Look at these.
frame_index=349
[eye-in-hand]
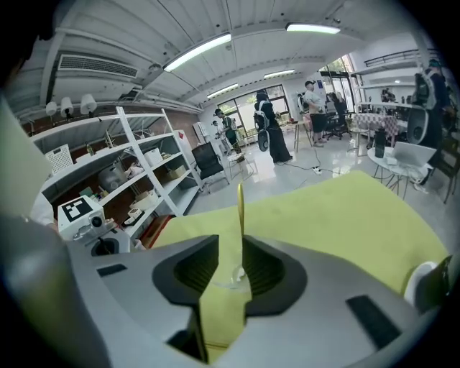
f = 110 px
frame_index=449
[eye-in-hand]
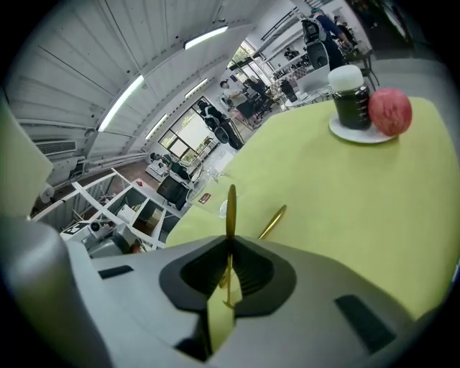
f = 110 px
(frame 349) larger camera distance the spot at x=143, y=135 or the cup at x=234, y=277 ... The spot at x=143, y=135.
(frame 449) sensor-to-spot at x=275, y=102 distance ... 295 centimeters.
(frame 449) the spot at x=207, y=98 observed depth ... 371 centimeters.
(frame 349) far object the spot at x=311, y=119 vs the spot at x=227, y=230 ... The spot at x=311, y=119.
